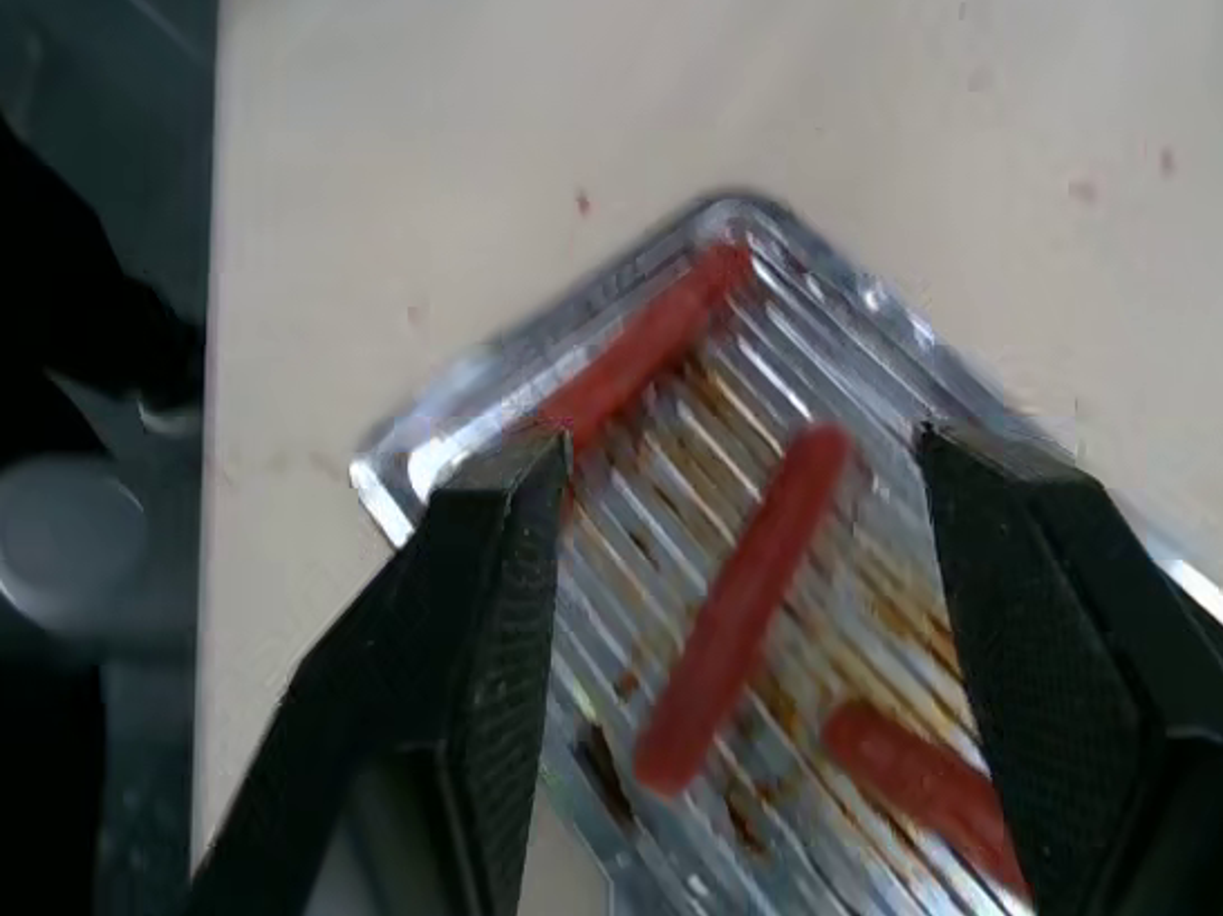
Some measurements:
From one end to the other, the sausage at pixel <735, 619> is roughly 0.091 m.
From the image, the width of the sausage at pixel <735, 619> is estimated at 0.016 m.
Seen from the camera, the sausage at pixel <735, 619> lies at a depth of 0.195 m.
